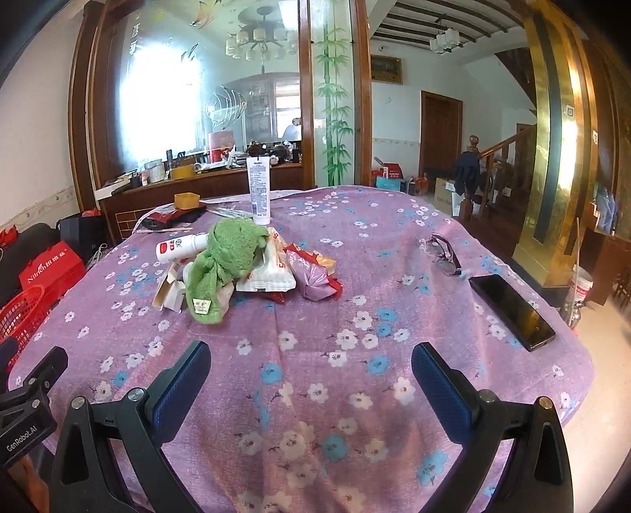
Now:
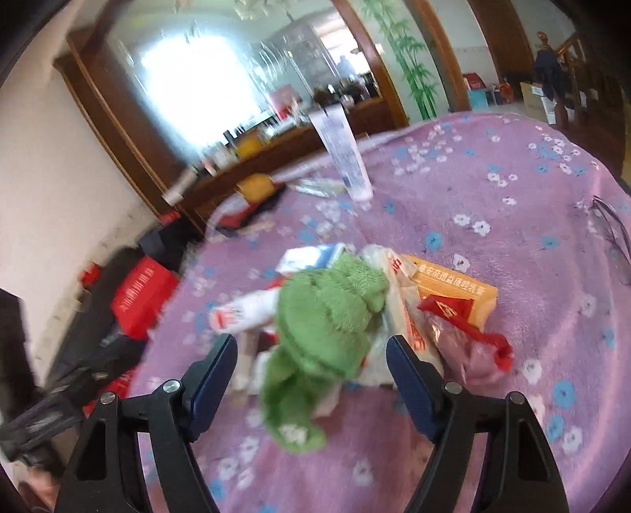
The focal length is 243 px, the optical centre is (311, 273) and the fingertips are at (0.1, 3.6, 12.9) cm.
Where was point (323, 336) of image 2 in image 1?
[235, 237]
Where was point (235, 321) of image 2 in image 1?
[174, 248]
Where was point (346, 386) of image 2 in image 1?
[235, 293]
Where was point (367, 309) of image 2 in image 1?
[257, 240]
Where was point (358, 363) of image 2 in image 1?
[247, 271]
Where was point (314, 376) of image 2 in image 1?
[225, 261]
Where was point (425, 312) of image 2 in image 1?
[287, 251]
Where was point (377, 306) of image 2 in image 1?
[261, 244]
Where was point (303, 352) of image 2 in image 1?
[222, 244]
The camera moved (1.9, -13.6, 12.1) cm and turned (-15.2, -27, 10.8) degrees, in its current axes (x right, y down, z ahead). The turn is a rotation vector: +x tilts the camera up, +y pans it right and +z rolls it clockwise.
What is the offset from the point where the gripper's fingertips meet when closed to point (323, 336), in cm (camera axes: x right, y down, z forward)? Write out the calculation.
Same point in image 1: (235, 237)
Lens distortion: small
Without the rotation = (235, 237) rotated by (15.2, 27, -10.8) degrees = (339, 174)
Disparity in y = 174 - 336 = -162 px
Pixels from centre = 174 - 273 = -99 px
Depth = (focal length * move down - pixels from centre * move ahead) / disparity = (243 * (-13.6) - (-99) * 12.1) / (-162) = (-3304.8 - (-1197.9)) / (-162) = -2106.9 / (-162) = 13.0 cm
Right of the camera = (x - centre x) * depth / focal length = (323 - 311) * 13.0 / 243 = 0.6 cm
Down from the camera = (y - centre y) * depth / focal length = (336 - 273) * 13.0 / 243 = 3.4 cm
From the fingertips = (right, down, depth) - fingertips = (0.6, 3.4, 13.0) - (0.1, 3.6, 12.9) = (0.5, -0.2, 0.1) cm
If I closed now, would that point be between the fingertips? yes
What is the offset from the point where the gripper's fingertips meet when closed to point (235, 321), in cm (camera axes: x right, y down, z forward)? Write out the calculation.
Same point in image 1: (174, 248)
Lens distortion: significant, but it mostly cancels in the depth
Without the rotation = (174, 248) rotated by (15.2, 27, -10.8) degrees = (290, 201)
Disparity in y = 201 - 321 = -120 px
Pixels from centre = 201 - 273 = -72 px
Depth = (focal length * move down - pixels from centre * move ahead) / disparity = (243 * (-13.6) - (-72) * 12.1) / (-120) = (-3304.8 - (-871.2)) / (-120) = -2433.6 / (-120) = 20.3 cm
Right of the camera ≈ -6.7 cm
Down from the camera ≈ 4.3 cm
From the fingertips = (right, down, depth) - fingertips = (-6.7, 4.3, 20.3) - (0.1, 3.6, 12.9) = (-6.8, 0.7, 7.4) cm
If I closed now, would that point be between the fingertips? no
